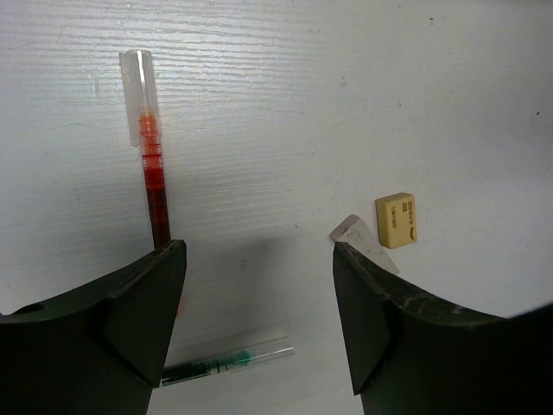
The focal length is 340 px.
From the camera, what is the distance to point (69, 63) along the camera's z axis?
0.157m

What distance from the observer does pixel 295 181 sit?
7.99 inches

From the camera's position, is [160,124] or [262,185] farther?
[262,185]

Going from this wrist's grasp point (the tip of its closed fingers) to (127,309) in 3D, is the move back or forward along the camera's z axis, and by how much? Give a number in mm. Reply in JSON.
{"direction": "back", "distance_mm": 59}

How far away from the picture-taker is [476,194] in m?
0.246

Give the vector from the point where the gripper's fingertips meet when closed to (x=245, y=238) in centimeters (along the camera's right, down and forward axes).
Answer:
(-0.9, -0.1, 5.2)

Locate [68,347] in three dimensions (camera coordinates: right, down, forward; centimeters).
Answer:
(-3.9, 2.7, 6.5)

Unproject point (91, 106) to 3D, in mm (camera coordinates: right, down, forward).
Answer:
(-87, -51, 164)

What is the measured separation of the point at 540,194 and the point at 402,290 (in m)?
0.252

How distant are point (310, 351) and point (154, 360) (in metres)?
0.148

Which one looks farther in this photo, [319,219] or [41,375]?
[319,219]

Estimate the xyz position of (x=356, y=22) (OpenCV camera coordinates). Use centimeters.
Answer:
(4.9, -10.7, 19.2)

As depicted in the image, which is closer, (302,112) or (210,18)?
(210,18)

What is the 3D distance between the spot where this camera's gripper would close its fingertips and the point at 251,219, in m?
0.052

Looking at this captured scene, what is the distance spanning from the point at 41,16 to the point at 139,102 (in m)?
0.053

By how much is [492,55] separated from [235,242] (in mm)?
209

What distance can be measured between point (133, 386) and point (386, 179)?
18.4 centimetres

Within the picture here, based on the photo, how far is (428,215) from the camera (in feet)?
0.778

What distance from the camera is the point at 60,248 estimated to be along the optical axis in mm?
174

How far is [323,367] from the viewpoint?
9.46 inches

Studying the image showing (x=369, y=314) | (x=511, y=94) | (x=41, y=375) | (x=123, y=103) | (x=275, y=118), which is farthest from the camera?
(x=511, y=94)

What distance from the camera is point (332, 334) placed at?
236 mm

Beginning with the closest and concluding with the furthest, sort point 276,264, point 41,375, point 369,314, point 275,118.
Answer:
point 41,375 < point 369,314 < point 275,118 < point 276,264

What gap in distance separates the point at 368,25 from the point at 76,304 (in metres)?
0.201

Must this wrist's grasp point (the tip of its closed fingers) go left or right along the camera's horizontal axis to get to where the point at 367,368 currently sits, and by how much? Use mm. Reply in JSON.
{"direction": "right", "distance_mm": 33}

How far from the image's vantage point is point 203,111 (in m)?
0.179

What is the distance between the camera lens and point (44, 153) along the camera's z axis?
16.2 centimetres
